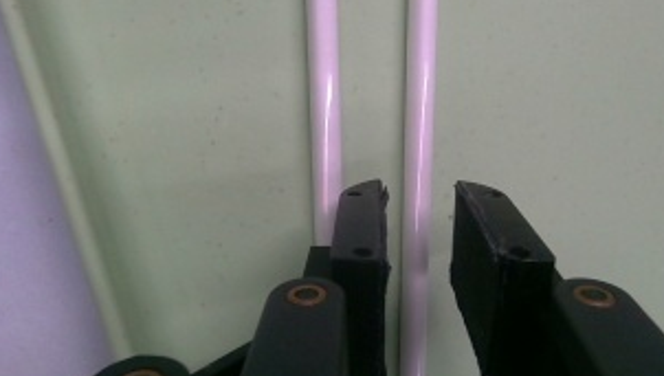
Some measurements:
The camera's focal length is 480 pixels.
Prompt: How far off is the surface at 436,346 from whoever took this picture? In centimeters, please. Answer in JSON.
Response: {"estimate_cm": 11.2}

Prompt: Which is the far one, the surface at 423,12 or the surface at 84,306? Answer in JSON.
Response: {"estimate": "surface at 423,12"}

Prompt: I'd like to know which is nearer the camera: the surface at 614,214 or the surface at 139,36. Answer in JSON.
Response: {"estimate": "surface at 139,36"}

